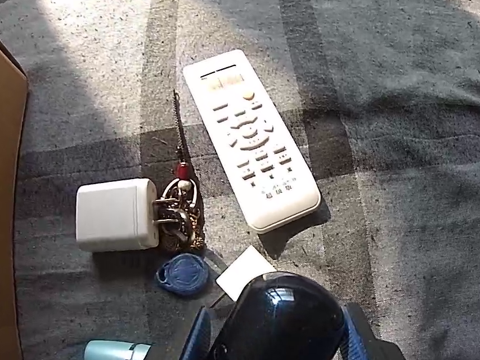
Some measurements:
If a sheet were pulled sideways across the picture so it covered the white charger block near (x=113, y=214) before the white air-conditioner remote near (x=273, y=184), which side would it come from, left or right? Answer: Left
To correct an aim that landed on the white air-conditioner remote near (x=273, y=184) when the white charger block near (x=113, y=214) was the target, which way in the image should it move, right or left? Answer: Left
